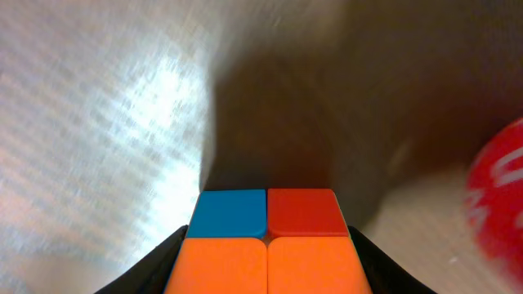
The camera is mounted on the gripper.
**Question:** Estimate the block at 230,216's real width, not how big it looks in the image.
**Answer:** 1 in

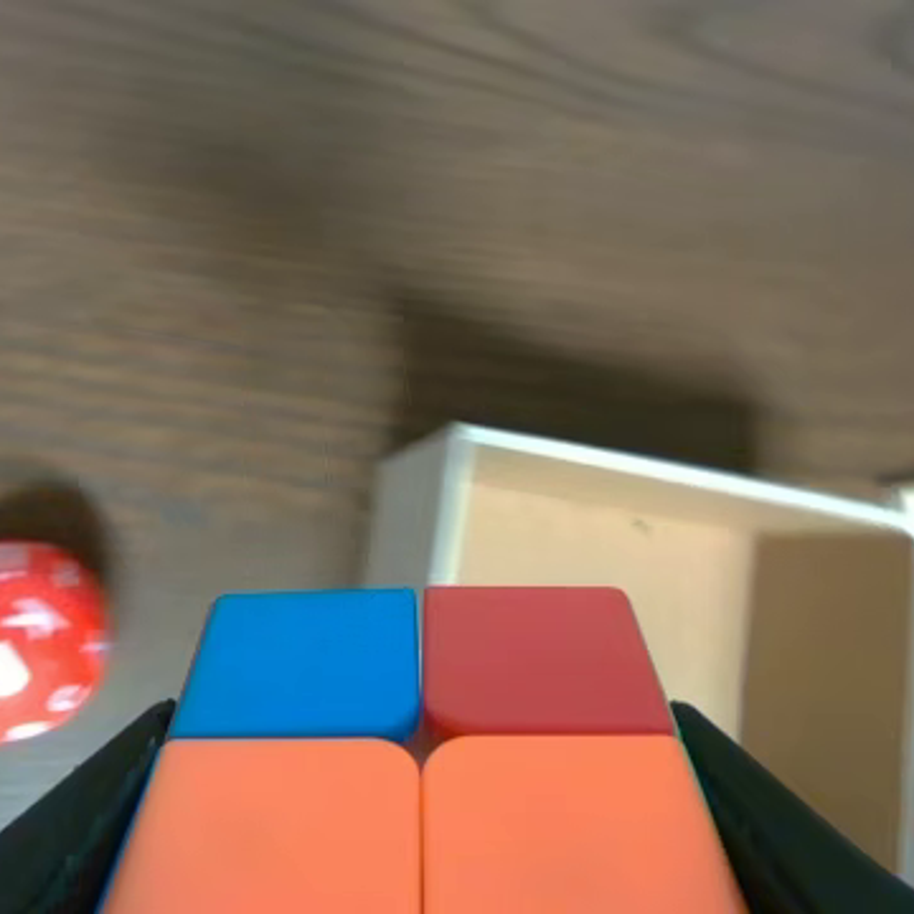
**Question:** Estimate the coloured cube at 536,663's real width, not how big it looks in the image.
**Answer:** 1 in

